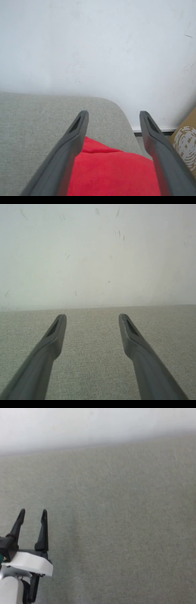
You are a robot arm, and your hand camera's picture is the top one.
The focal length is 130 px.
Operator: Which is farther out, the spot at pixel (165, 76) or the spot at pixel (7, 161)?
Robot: The spot at pixel (165, 76), I'd say.
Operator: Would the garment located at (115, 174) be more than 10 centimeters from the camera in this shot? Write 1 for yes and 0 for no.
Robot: 1
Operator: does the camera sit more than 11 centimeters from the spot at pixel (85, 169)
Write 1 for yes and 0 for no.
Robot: 1
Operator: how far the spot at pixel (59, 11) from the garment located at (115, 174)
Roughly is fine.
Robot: ~41 centimeters
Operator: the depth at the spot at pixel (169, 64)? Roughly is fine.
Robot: Looks like 53 centimeters.
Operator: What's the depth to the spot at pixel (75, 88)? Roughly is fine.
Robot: I'd estimate 54 centimeters.
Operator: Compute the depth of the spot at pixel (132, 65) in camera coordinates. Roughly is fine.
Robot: Somewhere near 51 centimeters.
